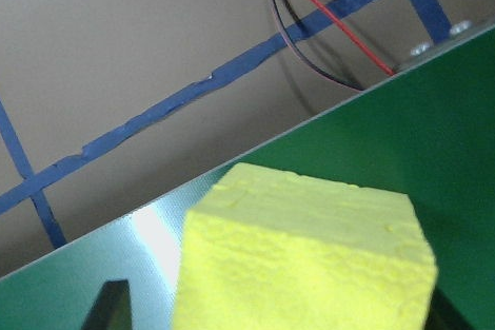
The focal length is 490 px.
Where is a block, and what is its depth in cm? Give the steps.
Location: (309, 285)
Opposite edges: (180, 262), (432, 292)
Size in the image = √((432 − 180)² + (292 − 262)²) = 254 px
Physical size ≈ 6.6 cm
Depth = focal length × physical size / size in the image = 490 × 6.6 / 254 = 12.7 cm
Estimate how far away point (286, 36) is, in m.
0.235
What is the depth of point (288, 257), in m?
0.129
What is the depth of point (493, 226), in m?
0.160
